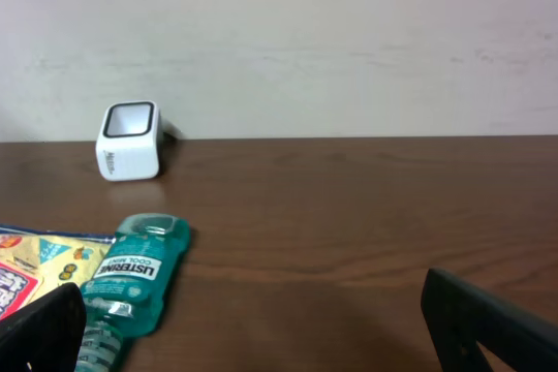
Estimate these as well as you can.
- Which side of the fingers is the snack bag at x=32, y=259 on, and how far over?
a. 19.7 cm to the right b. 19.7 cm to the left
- b
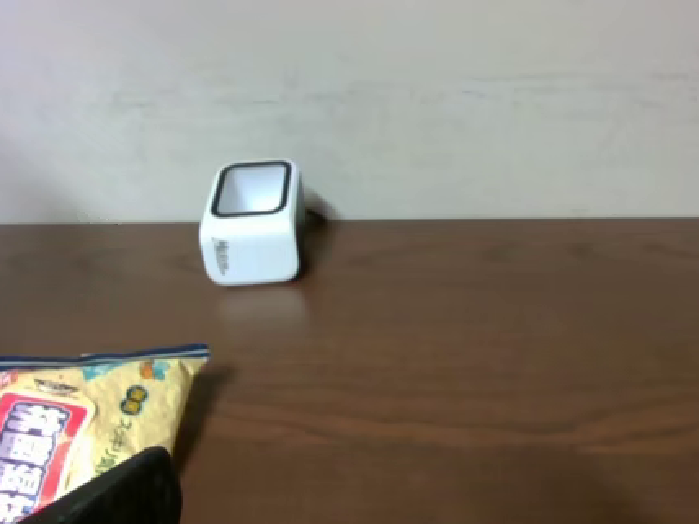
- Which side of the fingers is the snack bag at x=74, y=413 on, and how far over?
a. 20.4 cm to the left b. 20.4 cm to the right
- a
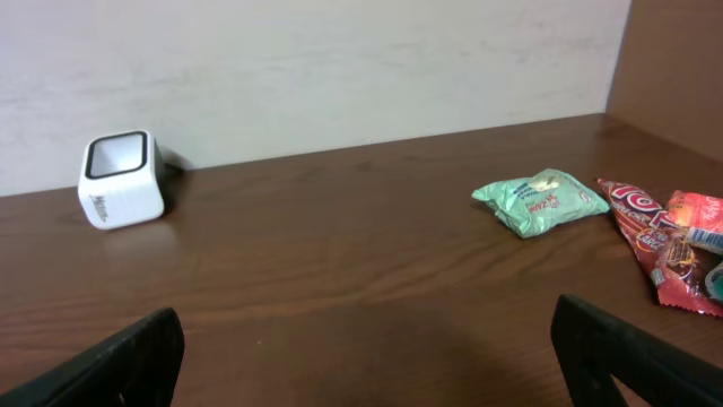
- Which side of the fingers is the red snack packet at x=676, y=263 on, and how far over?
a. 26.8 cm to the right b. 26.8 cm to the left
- a
